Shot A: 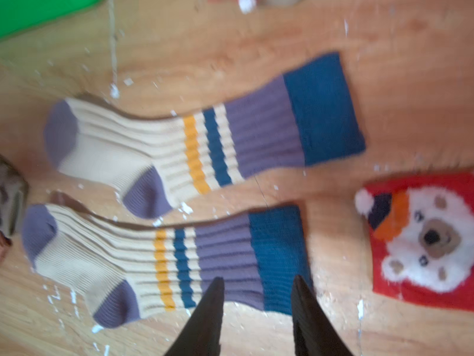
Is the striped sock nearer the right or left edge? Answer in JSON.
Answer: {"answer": "left"}
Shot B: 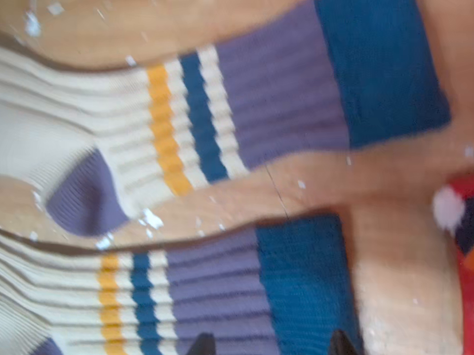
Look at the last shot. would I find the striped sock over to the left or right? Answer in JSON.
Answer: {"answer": "left"}
